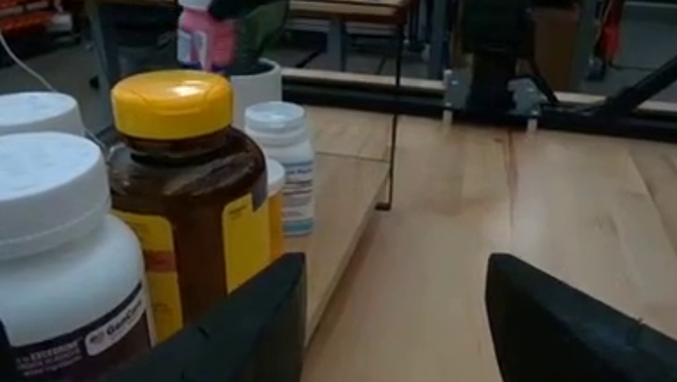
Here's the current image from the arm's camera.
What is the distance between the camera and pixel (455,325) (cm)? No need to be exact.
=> Approx. 38 cm
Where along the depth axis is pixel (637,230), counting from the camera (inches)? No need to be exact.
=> Approx. 20 in
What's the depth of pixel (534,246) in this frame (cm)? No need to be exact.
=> Approx. 47 cm
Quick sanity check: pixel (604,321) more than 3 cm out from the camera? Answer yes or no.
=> Yes
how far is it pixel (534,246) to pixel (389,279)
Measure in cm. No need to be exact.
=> Approx. 14 cm
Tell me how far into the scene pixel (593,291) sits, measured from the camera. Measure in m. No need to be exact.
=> Approx. 0.41 m
